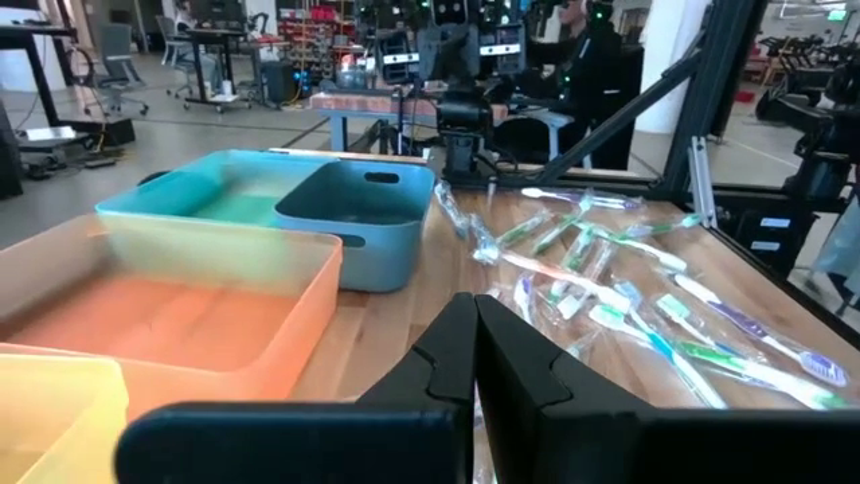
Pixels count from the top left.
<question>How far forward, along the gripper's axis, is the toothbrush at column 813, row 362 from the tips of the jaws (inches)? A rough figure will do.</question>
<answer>Approximately 8 inches.</answer>
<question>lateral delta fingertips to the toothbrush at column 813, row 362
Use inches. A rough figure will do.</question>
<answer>Right by 12 inches.</answer>
